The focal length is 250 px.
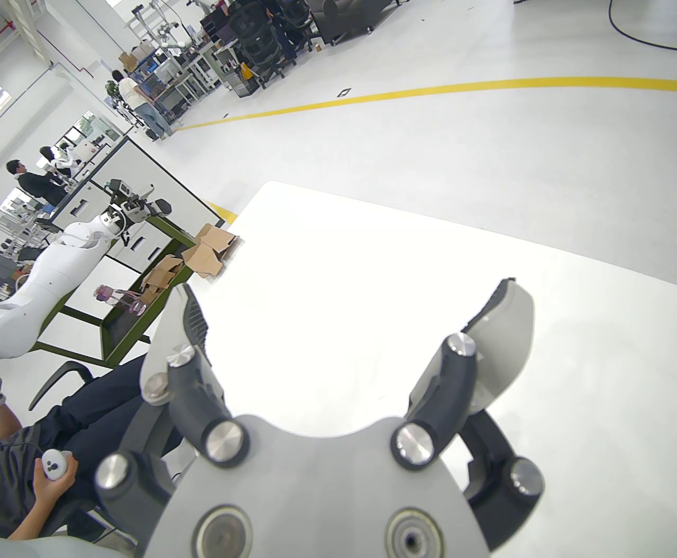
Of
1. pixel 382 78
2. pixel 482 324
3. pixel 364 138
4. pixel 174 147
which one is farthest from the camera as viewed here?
pixel 174 147

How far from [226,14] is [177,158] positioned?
69.38 inches

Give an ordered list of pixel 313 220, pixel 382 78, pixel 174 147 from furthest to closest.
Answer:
pixel 174 147
pixel 382 78
pixel 313 220

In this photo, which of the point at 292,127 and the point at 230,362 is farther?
the point at 292,127

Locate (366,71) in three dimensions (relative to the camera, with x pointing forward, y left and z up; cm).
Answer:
(232.4, -32.9, 182.6)

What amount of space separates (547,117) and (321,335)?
1612mm

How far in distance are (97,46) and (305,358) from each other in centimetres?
606.1

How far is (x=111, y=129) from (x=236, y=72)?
3009mm

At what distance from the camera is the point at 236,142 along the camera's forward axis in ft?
8.797

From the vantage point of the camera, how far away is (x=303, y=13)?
2896mm

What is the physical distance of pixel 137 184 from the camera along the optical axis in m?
1.401

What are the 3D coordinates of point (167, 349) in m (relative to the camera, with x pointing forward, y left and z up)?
(0.084, 0.056, -0.030)

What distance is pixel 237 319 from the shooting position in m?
0.558

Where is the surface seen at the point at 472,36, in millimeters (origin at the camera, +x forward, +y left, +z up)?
(1909, -1155, 1856)

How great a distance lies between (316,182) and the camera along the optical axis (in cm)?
174.5

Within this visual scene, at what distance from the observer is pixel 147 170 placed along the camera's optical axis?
142.6 cm

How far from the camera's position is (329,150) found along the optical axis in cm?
187.7

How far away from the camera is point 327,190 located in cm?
165.3

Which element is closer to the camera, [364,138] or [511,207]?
[511,207]

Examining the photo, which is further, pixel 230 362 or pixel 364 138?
pixel 364 138

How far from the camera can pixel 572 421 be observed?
236 millimetres

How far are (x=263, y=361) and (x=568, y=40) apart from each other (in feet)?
8.224

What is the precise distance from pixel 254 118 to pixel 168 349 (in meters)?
3.360
